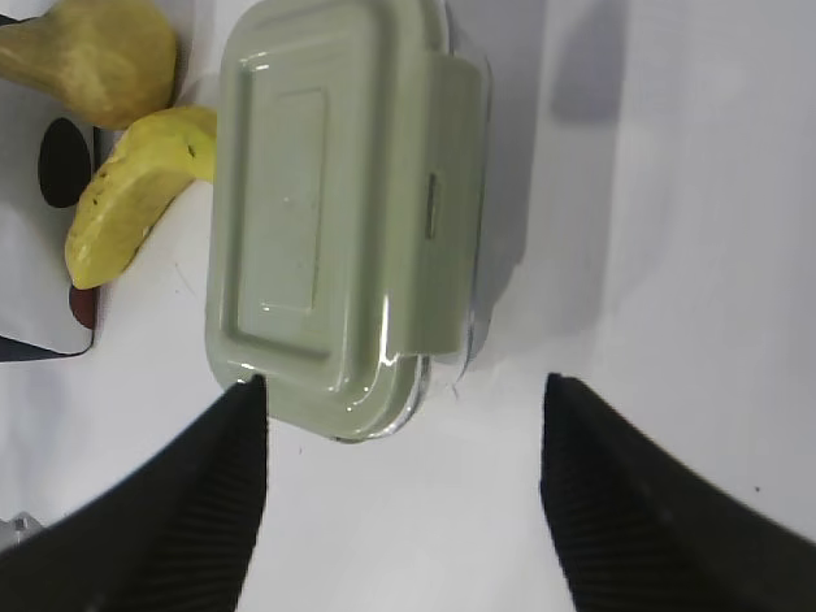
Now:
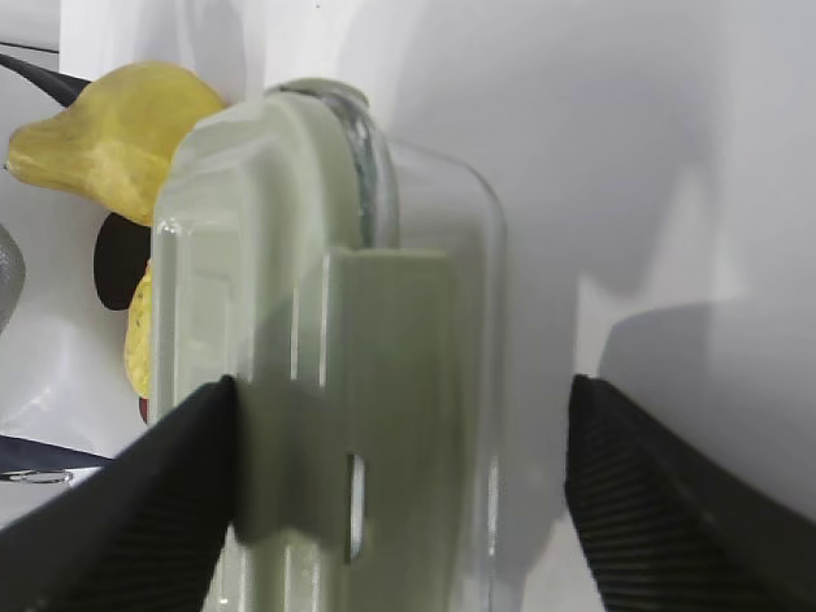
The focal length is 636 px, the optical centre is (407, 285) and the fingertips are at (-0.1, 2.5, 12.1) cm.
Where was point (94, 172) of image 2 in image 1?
[66, 70]
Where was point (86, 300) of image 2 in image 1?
[30, 194]
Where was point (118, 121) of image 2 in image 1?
[94, 29]
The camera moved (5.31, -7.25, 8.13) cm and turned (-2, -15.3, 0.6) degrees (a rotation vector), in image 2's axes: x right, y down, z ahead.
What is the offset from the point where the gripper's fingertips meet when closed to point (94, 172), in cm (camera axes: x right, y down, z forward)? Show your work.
Same point in image 1: (66, 70)
Lens distortion: small
Corrected for the turn = (66, 70) rotated by (2, 15.3, -0.6) degrees = (257, 70)
Shift in x = 257 − 94 = 163 px
Pixels from centre = 257 − 407 = -150 px
Depth = (focal length × move right − pixels from centre × move ahead) / shift = (636 × 5.31 − (-150) × 8.13) / 163 = (3377.16 − (-1219.5)) / 163 = 4596.66 / 163 = 28.2 cm
Right of the camera ≈ -13.7 cm
Down from the camera ≈ -5.0 cm
Offset = (right, down, depth) − fingertips = (-13.7, -5.0, 28.2) − (-0.1, 2.5, 12.1) = (-13.6, -7.5, 16.1) cm
If I closed now, would that point be between the fingertips? no
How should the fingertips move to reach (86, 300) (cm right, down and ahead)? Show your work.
Same point in image 1: (30, 194)
Lens distortion: small
Corrected for the turn = (30, 194) rotated by (2, 15.3, -0.6) degrees = (230, 185)
Shift in x = 230 − 86 = 144 px
Pixels from centre = 230 − 407 = -177 px
Depth = (focal length × move right − pixels from centre × move ahead) / shift = (636 × 5.31 − (-177) × 8.13) / 144 = (3377.16 − (-1439.01)) / 144 = 4816.17 / 144 = 33.4 cm
Right of the camera ≈ -16.7 cm
Down from the camera ≈ 0.8 cm
Offset = (right, down, depth) − fingertips = (-16.7, 0.8, 33.4) − (-0.1, 2.5, 12.1) = (-16.6, -1.7, 21.3) cm
If I closed now, would that point be between the fingertips? no
